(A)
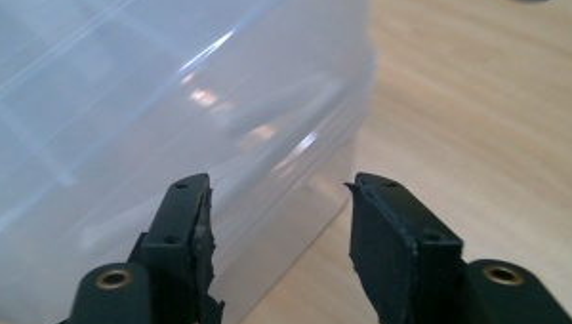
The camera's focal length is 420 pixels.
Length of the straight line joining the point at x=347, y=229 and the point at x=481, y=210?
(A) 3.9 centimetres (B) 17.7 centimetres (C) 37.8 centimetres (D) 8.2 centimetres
D
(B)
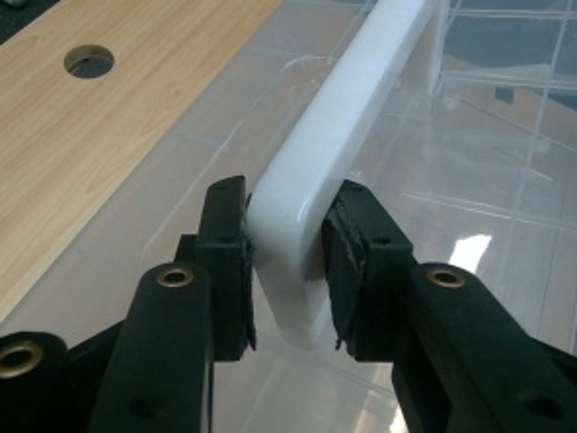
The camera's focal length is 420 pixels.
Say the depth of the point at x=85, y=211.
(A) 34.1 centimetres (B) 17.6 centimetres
A
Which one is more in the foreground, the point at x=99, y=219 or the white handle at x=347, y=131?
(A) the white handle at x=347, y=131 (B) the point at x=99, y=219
A
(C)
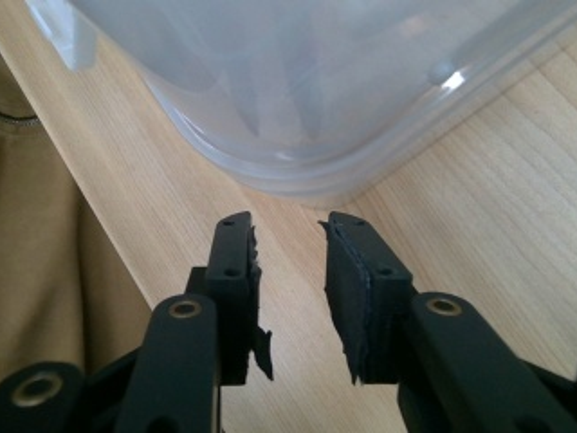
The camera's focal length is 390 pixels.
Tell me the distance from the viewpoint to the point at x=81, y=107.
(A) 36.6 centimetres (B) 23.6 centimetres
B
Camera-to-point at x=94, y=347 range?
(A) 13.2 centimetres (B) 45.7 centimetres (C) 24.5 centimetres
C
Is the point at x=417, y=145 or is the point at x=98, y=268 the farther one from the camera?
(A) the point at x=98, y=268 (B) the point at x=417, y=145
A
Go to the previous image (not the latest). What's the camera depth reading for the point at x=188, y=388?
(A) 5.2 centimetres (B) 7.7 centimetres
A
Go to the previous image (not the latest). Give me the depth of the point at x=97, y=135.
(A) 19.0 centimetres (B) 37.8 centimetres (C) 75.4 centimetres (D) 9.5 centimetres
B
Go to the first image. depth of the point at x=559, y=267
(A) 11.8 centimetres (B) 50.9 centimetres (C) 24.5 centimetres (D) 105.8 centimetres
C
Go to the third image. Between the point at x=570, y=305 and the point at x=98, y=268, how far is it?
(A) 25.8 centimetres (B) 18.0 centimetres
A
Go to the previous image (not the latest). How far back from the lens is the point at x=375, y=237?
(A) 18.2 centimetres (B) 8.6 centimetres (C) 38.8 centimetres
B
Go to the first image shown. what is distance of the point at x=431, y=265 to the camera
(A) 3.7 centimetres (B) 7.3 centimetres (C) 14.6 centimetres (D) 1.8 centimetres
B
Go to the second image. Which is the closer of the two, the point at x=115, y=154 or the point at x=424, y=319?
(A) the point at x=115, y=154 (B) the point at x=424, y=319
B
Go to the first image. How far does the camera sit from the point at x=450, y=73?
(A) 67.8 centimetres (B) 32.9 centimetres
B
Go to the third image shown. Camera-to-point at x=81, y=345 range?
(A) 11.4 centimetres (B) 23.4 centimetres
B
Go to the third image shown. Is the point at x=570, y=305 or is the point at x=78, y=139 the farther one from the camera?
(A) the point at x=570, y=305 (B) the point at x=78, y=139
B
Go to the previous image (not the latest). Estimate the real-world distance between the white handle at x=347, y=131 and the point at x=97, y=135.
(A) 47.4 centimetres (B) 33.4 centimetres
B
